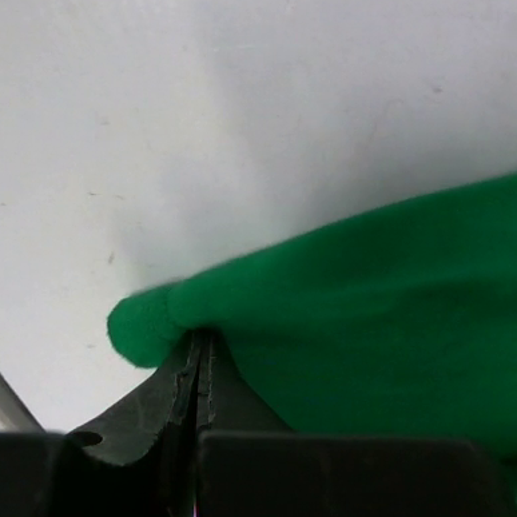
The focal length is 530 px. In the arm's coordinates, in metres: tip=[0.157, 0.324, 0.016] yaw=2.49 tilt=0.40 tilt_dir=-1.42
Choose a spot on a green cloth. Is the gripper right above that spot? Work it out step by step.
Green cloth: at (426, 306)
Spot straight below the gripper: (204, 341)
Offset right in the picture ≈ 0.055 m
Offset up in the picture ≈ 0.027 m
Picture right, in the arm's axes = (cos(yaw), sin(yaw)) = (cos(2.49), sin(2.49)) = (-0.795, 0.606)
Picture up, in the arm's axes = (-sin(yaw), cos(yaw)) = (-0.606, -0.795)
Move = offset right × picture right + offset up × picture up = 0.055 × (-0.795, 0.606) + 0.027 × (-0.606, -0.795) = (-0.060, 0.012) m
Goal = tip + move = (0.157, 0.324) + (-0.060, 0.012) = (0.097, 0.336) m
Length of the move = √((-0.060)² + 0.012²) = 0.061 m
Lined up (within 0.02 m)? 0.061 ≥ 0.02, so no
